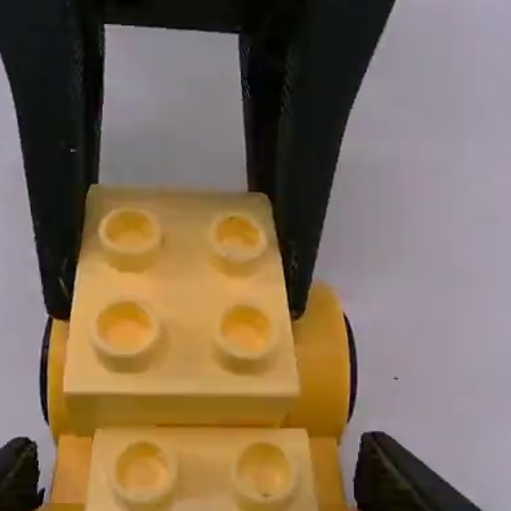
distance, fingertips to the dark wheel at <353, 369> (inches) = 1.4
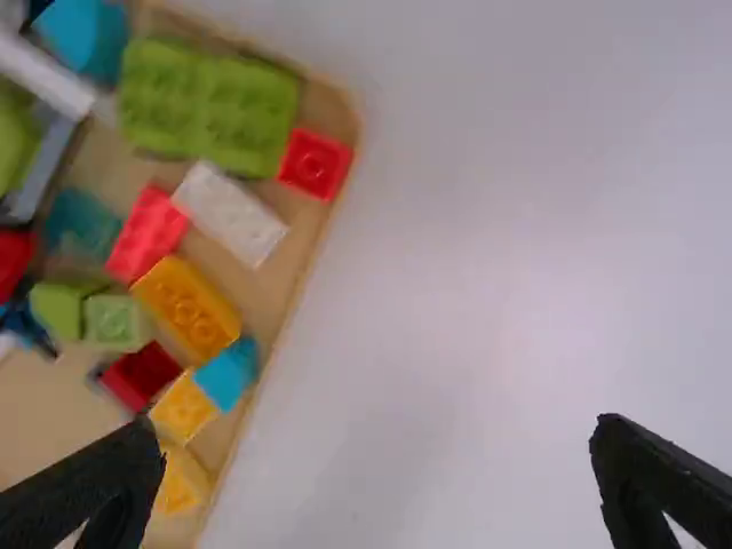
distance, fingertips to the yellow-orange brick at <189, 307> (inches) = 8.3
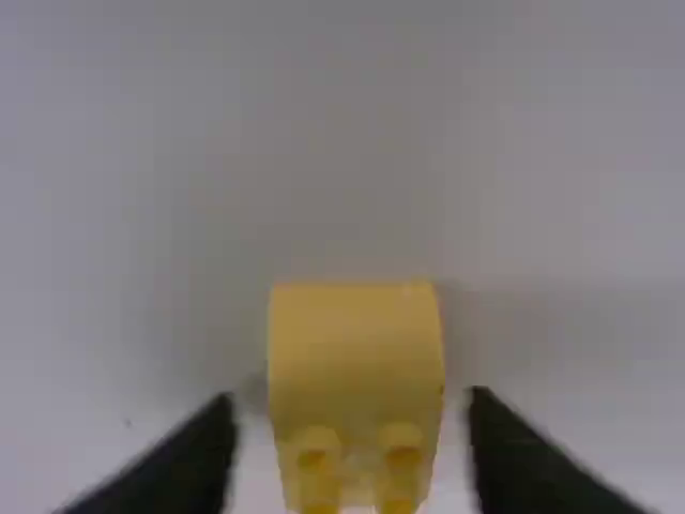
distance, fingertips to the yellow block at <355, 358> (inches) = 1.1
